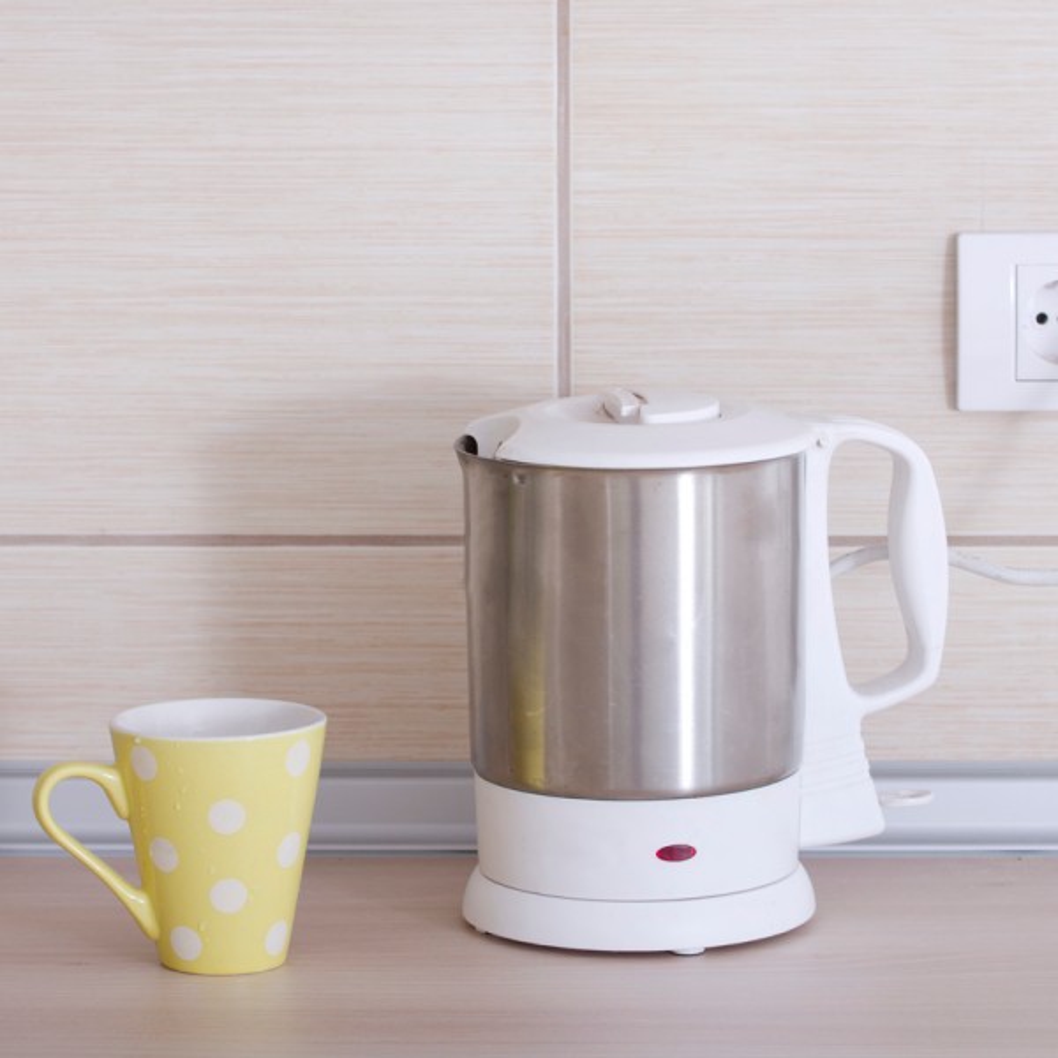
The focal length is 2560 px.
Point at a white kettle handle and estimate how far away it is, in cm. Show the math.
Position in the image: (822, 644)
Opposite edges: (833, 841), (893, 432)
Size in pixels = √((893 - 833)² + (841 - 432)²) = 413 px
True size ≈ 17.8 cm
Depth = focal length · true size / size in pixels = 2560 · 17.8 / 413 = 110.3 cm
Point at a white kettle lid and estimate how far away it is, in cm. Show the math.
Position in the image: (640, 432)
Opposite edges: (468, 432), (813, 432)
Size in pixels = 813 - 468 = 345 px
True size ≈ 14.0 cm
Depth = focal length · true size / size in pixels = 2560 · 14.0 / 345 = 103.9 cm
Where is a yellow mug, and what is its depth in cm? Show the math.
Position in the image: (207, 826)
Opposite edges: (200, 699), (214, 970)
Size in pixels = √((214 - 200)² + (970 - 699)²) = 271 px
True size ≈ 10.9 cm
Depth = focal length · true size / size in pixels = 2560 · 10.9 / 271 = 103.0 cm
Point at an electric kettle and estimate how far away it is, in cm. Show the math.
Position in the image: (669, 663)
Opposite edges: (626, 949), (711, 399)
Size in pixels = √((711 - 626)² + (949 - 399)²) = 557 px
True size ≈ 22.6 cm
Depth = focal length · true size / size in pixels = 2560 · 22.6 / 557 = 103.9 cm
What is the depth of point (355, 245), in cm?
117.5
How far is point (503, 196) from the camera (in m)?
1.170
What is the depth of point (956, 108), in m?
1.165
